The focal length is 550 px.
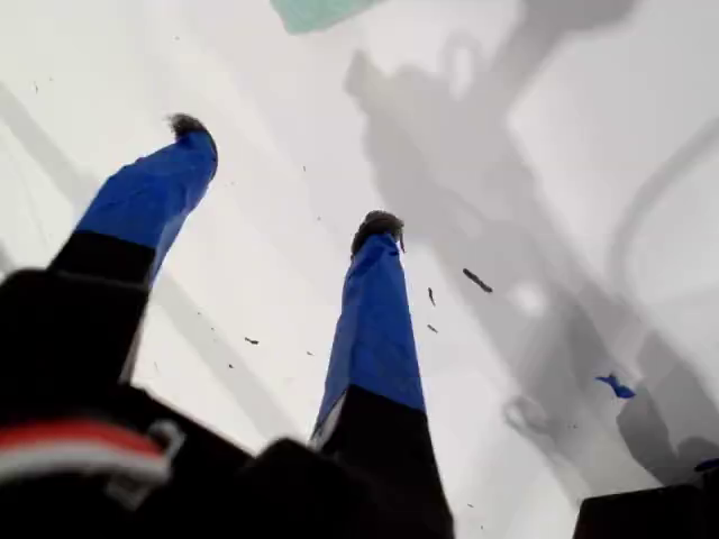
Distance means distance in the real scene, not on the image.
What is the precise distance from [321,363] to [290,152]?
4.80 inches

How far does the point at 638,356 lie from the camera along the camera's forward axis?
21.9 cm

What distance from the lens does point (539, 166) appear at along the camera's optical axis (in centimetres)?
22.1

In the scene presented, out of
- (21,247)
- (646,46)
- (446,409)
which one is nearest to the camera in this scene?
(646,46)

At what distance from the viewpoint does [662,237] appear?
0.203m

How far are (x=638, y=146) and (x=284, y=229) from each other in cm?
17.8

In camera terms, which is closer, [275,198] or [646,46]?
[646,46]

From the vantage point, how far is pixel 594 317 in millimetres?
224

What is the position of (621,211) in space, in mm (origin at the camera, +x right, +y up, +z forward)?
(100, 22, 209)

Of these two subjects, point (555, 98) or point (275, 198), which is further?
point (275, 198)

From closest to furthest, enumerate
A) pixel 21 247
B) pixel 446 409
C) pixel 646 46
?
1. pixel 646 46
2. pixel 446 409
3. pixel 21 247

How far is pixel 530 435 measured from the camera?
25.7 cm

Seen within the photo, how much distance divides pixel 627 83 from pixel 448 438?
180 millimetres

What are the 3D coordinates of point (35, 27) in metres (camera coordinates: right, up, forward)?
(-0.204, 0.155, 0.354)

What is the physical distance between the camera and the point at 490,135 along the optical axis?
228 millimetres

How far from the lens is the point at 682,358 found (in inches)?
8.23

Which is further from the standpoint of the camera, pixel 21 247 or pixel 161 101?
pixel 21 247

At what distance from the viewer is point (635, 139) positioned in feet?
0.660

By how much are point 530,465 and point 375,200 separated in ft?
0.477

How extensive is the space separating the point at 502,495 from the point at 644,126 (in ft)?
0.596

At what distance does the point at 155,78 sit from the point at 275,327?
159 mm

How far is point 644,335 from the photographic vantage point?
0.215 metres

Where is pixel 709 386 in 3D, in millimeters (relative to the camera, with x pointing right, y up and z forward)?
(132, -44, 208)
